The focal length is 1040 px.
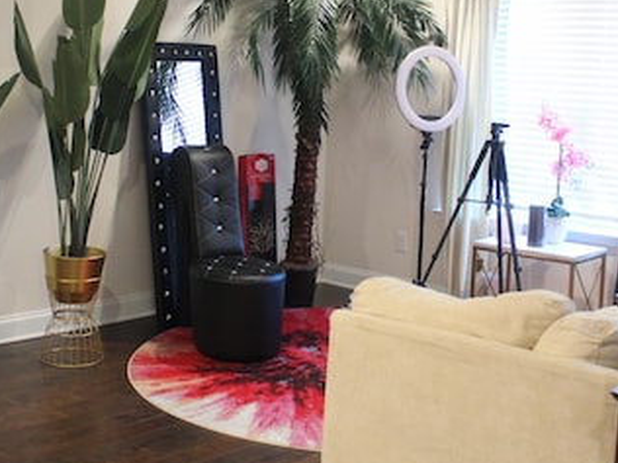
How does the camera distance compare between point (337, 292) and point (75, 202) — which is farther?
point (337, 292)

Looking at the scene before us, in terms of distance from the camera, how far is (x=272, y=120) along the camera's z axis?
21.9ft

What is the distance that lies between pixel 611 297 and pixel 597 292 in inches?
3.2

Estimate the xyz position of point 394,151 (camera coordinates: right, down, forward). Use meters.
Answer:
(0.55, -0.52, 6.66)

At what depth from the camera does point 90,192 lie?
18.6 ft

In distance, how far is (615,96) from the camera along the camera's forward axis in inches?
224

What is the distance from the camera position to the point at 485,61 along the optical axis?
20.1ft

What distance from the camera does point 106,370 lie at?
16.4 feet

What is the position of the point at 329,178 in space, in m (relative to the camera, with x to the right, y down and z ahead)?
(0.14, -0.36, 7.05)

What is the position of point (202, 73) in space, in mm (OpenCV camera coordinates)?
(-628, -935, 6083)

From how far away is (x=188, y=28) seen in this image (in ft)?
19.9

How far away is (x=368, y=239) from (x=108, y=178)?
1.90m

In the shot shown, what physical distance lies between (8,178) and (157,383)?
137cm

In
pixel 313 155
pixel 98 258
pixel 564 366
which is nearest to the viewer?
pixel 564 366

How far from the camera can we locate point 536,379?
2611 mm

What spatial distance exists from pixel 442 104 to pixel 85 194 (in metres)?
2.35

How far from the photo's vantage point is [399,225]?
671 centimetres

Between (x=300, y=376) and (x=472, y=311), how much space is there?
2.22 m

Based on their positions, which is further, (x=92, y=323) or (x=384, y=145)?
(x=384, y=145)

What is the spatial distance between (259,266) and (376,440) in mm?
2310

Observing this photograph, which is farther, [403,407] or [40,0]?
[40,0]

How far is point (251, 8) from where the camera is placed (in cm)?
637

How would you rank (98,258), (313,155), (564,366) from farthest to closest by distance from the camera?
(313,155) > (98,258) > (564,366)
